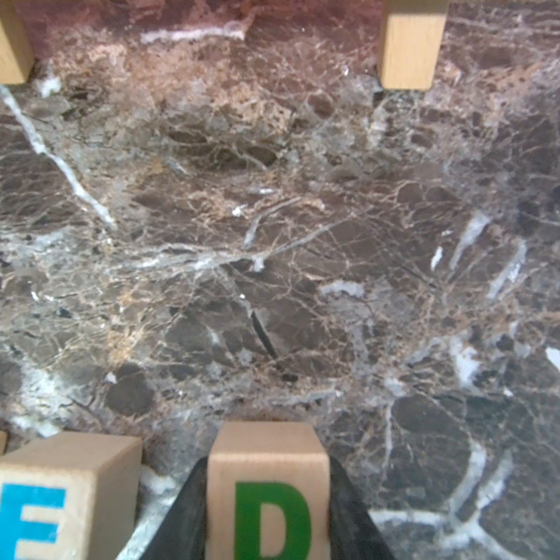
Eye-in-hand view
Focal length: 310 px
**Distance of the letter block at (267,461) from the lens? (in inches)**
3.0

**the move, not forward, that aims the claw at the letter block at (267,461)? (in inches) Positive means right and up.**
0.0, 0.8

